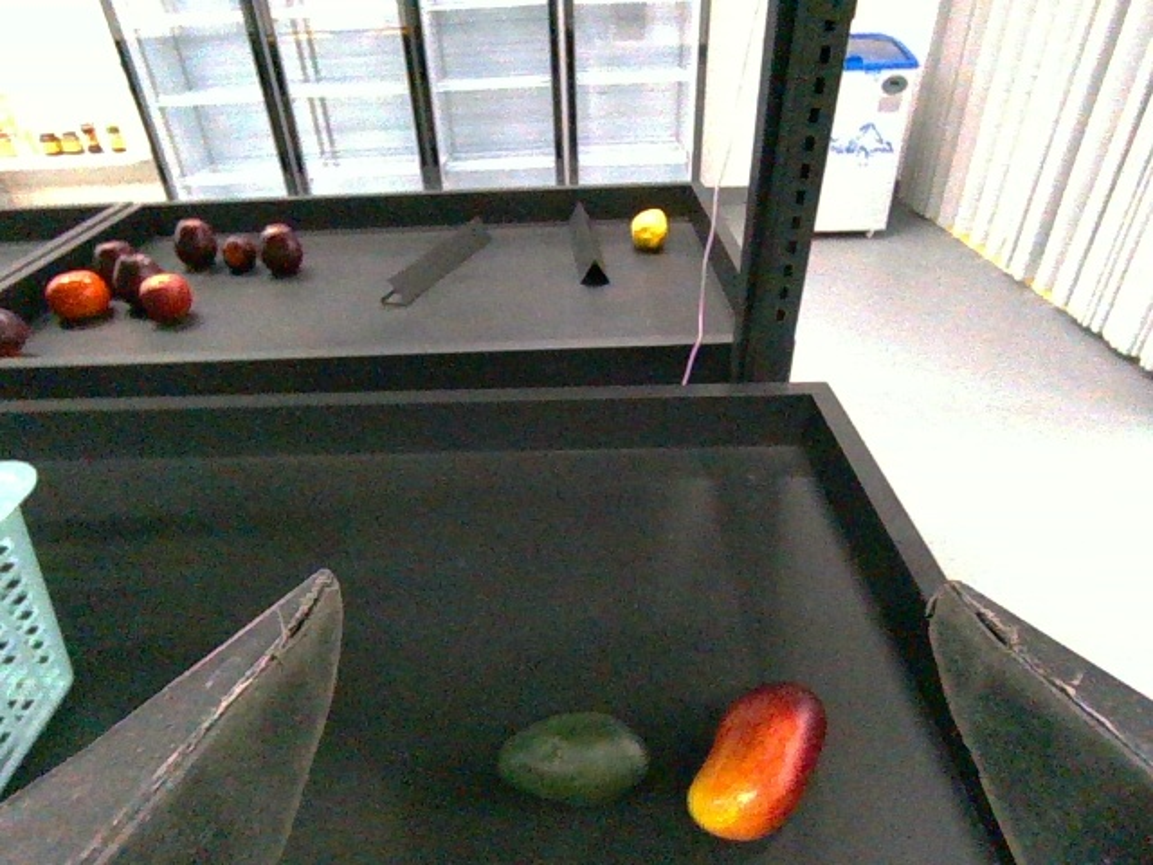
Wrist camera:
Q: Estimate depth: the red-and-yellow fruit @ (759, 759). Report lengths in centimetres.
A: 45.3 cm
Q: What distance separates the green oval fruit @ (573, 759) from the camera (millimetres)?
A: 465 mm
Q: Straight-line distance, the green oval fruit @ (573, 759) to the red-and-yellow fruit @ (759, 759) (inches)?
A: 4.7 in
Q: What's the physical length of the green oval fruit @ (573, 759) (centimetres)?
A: 10.2 cm
